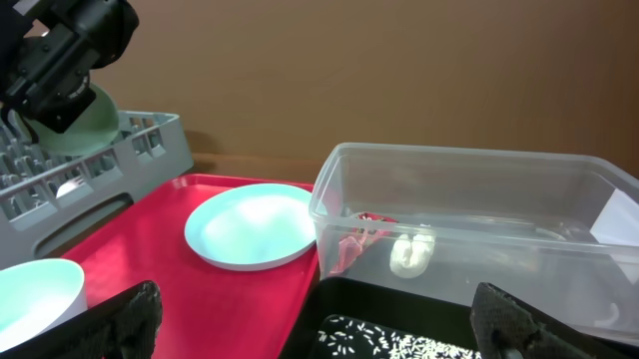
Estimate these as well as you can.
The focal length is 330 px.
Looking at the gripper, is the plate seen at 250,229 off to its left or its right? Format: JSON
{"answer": "left"}
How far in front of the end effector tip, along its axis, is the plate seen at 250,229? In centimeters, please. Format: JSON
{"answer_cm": 29.6}
